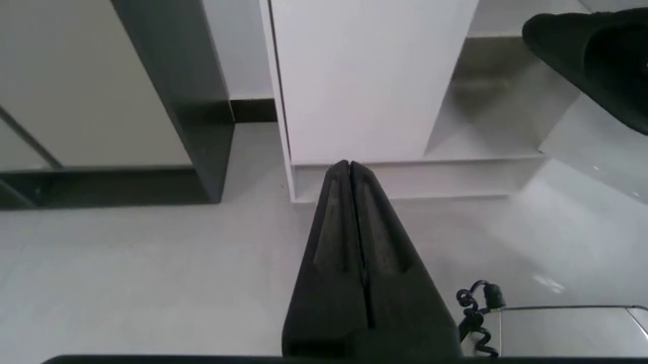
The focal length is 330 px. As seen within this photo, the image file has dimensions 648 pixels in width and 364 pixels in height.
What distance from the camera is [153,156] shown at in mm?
544

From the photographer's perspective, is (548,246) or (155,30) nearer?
(155,30)

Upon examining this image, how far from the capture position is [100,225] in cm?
64.5

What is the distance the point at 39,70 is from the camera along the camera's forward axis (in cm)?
41.5

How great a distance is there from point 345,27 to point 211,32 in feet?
1.24

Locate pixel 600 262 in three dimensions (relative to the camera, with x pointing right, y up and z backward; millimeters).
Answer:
(518, -140, -611)

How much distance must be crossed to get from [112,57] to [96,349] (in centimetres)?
45.5

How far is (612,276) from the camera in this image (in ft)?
1.96

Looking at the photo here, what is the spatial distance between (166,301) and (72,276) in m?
0.19

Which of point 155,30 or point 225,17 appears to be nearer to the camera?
point 155,30

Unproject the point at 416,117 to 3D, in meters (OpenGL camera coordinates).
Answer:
(0.141, 0.106, -0.502)

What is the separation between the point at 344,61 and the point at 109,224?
55.6 centimetres

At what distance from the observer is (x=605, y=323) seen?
0.56 meters

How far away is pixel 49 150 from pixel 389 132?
545 millimetres

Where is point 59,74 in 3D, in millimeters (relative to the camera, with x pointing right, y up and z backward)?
(-341, 146, -420)

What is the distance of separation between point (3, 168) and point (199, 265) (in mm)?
361

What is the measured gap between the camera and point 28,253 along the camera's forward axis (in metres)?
0.61

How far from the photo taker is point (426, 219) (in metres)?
0.66

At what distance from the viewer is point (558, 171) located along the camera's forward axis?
72.9cm

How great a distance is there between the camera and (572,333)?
544 millimetres
